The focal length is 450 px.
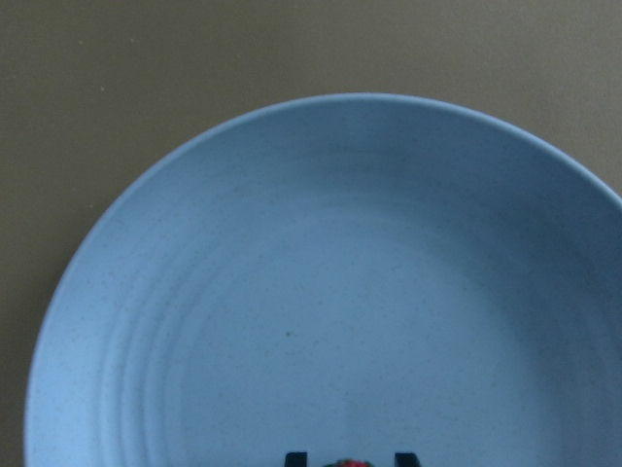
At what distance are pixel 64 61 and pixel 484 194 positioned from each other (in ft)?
0.582

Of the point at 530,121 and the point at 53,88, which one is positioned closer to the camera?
the point at 530,121

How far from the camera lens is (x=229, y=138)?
0.498ft

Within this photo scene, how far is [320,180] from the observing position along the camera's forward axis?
0.164 metres

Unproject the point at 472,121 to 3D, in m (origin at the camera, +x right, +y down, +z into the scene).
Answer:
(0.051, -0.035, 0.142)

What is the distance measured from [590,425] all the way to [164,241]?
160 millimetres

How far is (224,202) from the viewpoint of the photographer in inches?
6.37

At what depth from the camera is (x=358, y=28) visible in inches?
6.88

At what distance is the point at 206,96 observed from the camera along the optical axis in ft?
0.592

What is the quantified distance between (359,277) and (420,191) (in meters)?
0.039

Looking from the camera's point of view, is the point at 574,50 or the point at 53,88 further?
the point at 53,88

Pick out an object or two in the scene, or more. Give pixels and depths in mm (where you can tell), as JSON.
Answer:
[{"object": "strawberry", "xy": [349, 463]}, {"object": "plate", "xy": [293, 293], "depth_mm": 169}]

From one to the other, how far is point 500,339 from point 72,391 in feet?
0.496

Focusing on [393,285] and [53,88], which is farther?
[53,88]

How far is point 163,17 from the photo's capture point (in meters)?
0.185

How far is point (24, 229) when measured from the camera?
0.187 meters

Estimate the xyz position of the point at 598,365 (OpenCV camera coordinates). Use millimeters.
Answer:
(96, 45, 150)

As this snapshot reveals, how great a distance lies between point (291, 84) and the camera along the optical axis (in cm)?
17.7
